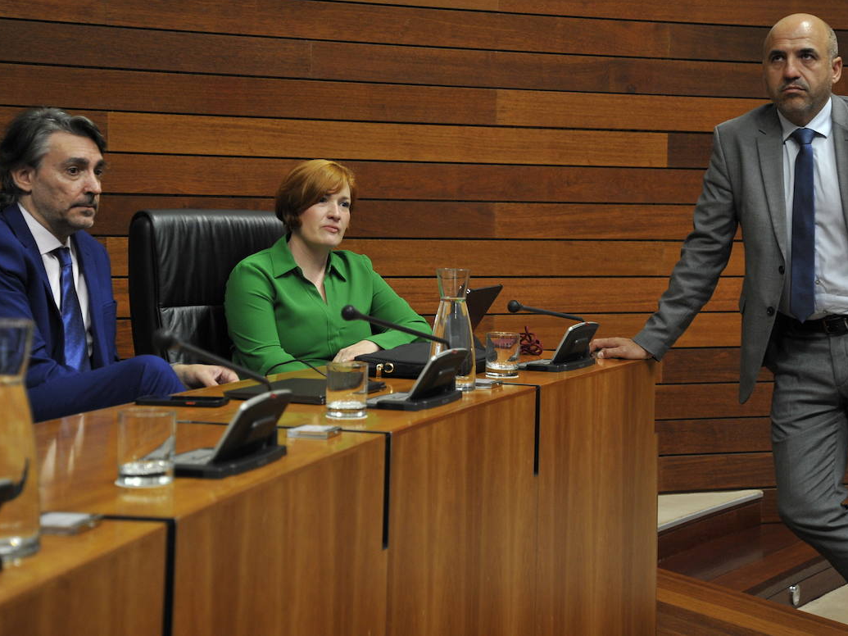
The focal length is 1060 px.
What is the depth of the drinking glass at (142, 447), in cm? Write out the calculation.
Edge pixels: (143, 407), (143, 488)
Physical span ≈ 8.9 cm
Span in the image = 488 − 407 = 81 px
Depth = focal length × physical span ÷ span in the image = 1060 × 8.9 ÷ 81 = 116.5 cm
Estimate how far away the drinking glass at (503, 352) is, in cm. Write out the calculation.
Edge pixels: (503, 331), (503, 378)
Physical span ≈ 9.7 cm
Span in the image = 378 − 331 = 47 px
Depth = focal length × physical span ÷ span in the image = 1060 × 9.7 ÷ 47 = 218.8 cm
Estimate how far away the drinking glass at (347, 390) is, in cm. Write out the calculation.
Edge pixels: (347, 361), (347, 419)
Physical span ≈ 9.0 cm
Span in the image = 419 − 361 = 58 px
Depth = focal length × physical span ÷ span in the image = 1060 × 9.0 ÷ 58 = 164.5 cm
